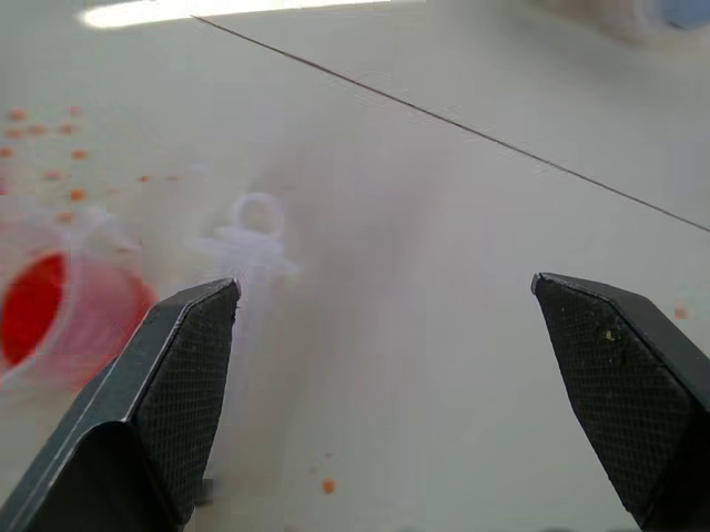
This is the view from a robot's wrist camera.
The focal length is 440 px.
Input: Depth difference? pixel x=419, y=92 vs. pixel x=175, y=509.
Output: Approximately 9 inches
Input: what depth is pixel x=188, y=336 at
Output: Approximately 3 inches
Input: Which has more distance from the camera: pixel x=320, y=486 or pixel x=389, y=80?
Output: Pixel x=389, y=80
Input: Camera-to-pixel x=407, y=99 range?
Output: Approximately 12 inches
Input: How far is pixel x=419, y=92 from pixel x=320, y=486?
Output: Approximately 10 inches
